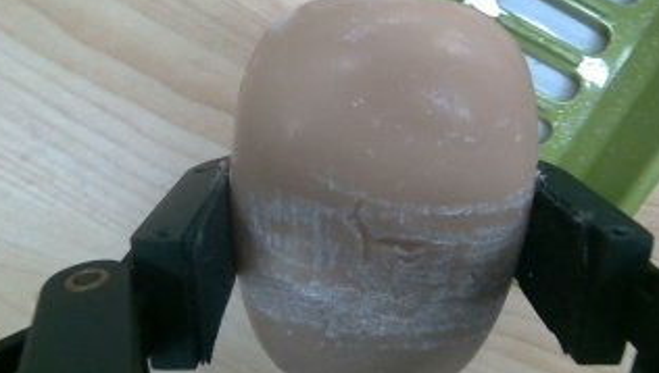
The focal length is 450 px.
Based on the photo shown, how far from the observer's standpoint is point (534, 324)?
0.192 meters

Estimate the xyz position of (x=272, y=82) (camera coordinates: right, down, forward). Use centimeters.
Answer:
(-0.9, -1.7, 7.2)

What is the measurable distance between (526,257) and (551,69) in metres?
0.091

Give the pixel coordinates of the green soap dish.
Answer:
(624, 40)

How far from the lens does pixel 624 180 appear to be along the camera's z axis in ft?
0.467

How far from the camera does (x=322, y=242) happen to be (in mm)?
75

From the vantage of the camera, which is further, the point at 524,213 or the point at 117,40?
the point at 117,40

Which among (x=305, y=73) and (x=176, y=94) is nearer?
(x=305, y=73)

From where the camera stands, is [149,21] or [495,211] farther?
[149,21]

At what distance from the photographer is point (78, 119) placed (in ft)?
0.568

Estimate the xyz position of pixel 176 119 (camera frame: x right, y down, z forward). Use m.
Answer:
(-0.057, -0.025, 0.171)

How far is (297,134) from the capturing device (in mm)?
70

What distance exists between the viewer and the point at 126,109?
0.171 metres

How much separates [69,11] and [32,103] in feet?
0.125

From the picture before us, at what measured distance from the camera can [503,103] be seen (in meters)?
0.070

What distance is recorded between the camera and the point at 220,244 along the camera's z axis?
0.082 meters

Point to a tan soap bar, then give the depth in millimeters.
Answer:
(384, 186), 70 millimeters

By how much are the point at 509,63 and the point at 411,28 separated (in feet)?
0.059
